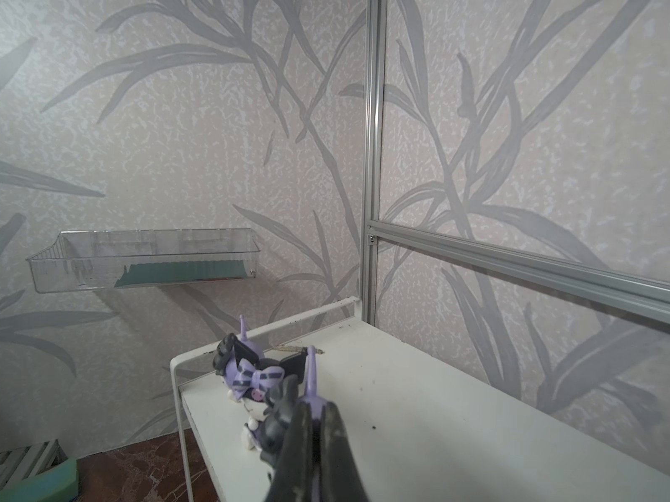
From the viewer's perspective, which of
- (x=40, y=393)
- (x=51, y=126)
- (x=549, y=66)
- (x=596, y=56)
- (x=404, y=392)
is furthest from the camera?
(x=40, y=393)

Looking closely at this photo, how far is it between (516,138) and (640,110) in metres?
0.121

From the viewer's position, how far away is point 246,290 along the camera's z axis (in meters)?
0.658

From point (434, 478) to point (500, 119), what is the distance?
45.0cm

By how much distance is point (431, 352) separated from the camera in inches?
23.82

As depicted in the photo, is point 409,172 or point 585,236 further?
point 409,172

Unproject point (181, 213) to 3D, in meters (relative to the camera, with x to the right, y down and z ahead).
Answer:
(-0.323, -0.072, 0.566)

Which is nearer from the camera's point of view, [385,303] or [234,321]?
[234,321]

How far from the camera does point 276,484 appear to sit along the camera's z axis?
0.197 feet

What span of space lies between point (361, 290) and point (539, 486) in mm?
620

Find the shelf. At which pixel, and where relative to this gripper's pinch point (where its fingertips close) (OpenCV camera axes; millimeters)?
[442, 413], offset (83, 56, 111)

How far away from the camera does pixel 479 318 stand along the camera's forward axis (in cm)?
50.0

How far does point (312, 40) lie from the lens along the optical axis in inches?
24.05

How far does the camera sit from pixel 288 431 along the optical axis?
77 millimetres

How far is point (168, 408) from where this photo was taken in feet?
2.062

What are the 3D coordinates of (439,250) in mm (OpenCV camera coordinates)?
(180, 0, 510)

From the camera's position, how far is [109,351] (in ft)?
1.834

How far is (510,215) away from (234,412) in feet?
1.431
